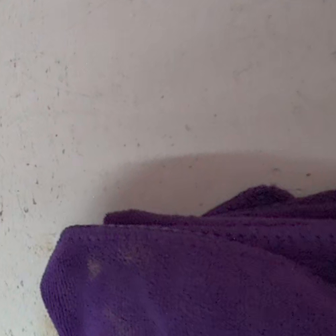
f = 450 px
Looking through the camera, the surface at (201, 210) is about 0.22 metres away.
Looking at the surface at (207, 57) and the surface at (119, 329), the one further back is the surface at (207, 57).
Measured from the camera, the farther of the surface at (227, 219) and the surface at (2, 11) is the surface at (2, 11).
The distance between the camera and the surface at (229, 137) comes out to 0.22 metres.
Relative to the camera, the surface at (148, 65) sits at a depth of 0.23 metres.
